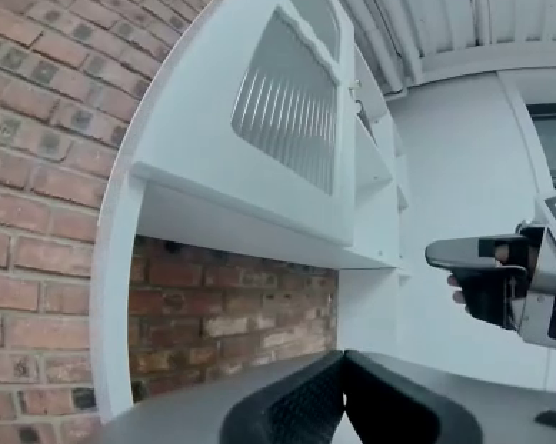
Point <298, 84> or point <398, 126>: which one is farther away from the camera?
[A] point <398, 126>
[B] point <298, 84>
A
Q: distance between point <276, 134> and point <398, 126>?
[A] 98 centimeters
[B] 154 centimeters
B
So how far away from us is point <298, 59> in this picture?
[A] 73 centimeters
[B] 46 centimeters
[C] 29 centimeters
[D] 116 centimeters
C
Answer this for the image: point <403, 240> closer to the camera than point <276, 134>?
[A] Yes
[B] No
B
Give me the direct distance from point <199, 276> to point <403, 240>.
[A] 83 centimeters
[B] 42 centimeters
A
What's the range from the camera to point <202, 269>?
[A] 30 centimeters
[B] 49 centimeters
B
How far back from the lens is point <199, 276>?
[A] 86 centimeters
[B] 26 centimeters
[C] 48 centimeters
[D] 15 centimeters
C
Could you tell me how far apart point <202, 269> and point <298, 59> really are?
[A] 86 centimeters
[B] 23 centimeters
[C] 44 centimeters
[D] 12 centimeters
C
